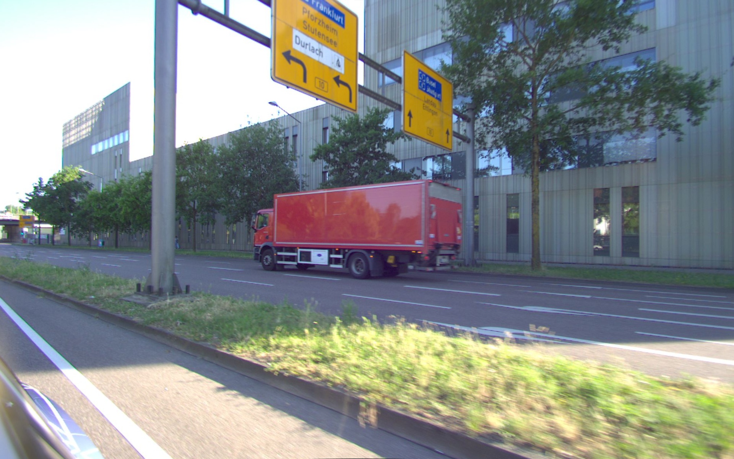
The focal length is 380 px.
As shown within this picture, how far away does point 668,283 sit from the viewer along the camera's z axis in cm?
1291

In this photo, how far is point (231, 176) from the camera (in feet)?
89.4

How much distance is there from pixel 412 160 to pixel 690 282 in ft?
61.8

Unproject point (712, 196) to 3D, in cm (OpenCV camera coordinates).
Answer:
(1671, -149, 1818)

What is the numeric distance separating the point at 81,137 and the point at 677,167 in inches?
3822

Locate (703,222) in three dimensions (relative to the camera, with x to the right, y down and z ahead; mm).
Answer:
(16462, -270, 18352)

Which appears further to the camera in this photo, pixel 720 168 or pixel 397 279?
pixel 720 168

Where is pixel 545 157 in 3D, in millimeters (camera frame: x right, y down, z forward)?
(7970, -2954, 16501)

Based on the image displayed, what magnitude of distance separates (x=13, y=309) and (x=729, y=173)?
26.6 m

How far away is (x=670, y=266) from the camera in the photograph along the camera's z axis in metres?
19.1

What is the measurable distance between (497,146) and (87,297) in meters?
18.9

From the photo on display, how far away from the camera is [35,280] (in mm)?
11030

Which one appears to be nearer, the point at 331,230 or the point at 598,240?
the point at 331,230

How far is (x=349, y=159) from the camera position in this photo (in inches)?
849

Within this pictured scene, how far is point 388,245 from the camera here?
521 inches

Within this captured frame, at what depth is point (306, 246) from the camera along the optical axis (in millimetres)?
15801

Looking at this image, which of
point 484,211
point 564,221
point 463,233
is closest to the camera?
point 463,233

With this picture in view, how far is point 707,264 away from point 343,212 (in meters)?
17.8

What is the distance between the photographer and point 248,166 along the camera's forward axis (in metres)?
27.8

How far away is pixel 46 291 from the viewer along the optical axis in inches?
363

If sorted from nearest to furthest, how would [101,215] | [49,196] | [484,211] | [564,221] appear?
[484,211] → [564,221] → [101,215] → [49,196]

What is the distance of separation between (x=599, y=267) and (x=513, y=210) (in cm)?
692

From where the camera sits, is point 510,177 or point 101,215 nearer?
point 510,177
